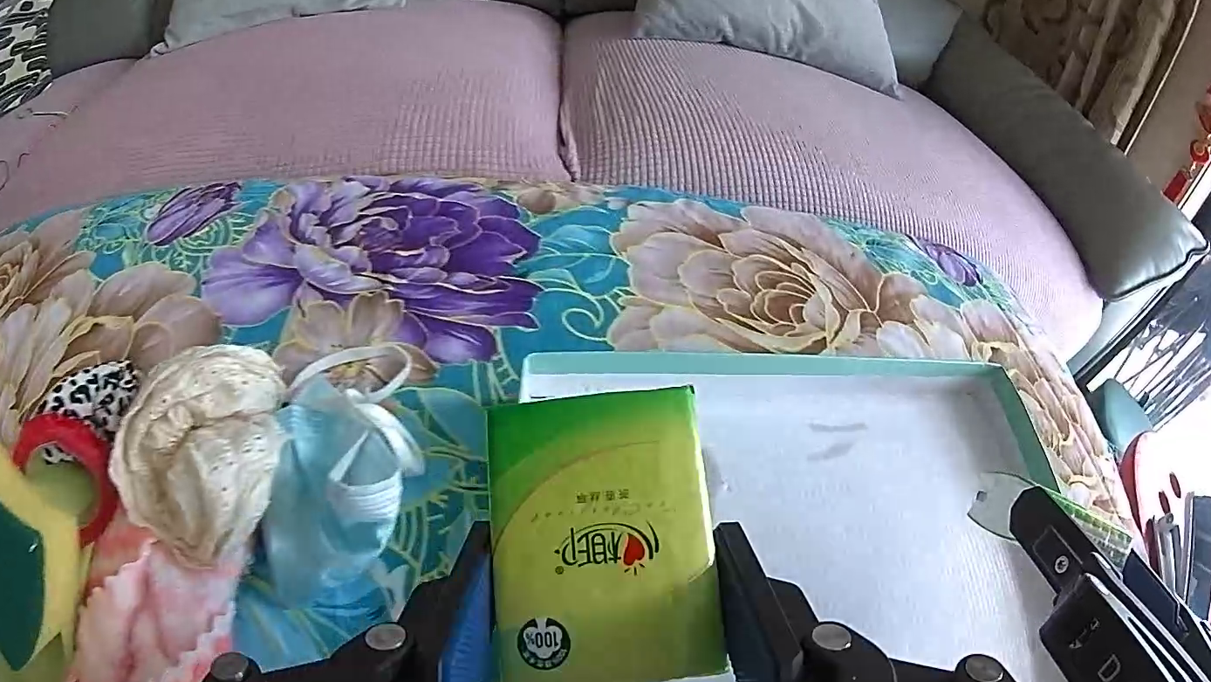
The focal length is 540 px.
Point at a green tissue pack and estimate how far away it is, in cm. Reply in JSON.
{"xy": [609, 542], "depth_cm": 10.2}
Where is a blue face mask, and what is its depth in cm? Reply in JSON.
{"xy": [334, 490], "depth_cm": 15.9}
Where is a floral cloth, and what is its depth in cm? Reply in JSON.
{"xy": [395, 272], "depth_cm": 26.7}
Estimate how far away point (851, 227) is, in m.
0.378
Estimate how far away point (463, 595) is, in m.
0.088
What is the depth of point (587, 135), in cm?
43.5
